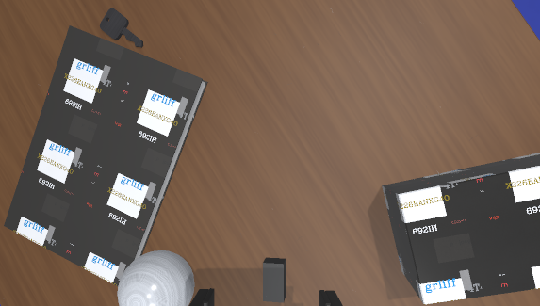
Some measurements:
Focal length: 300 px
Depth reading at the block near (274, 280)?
0.278 m

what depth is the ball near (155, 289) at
0.249 m

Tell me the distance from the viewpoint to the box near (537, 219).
0.197 m

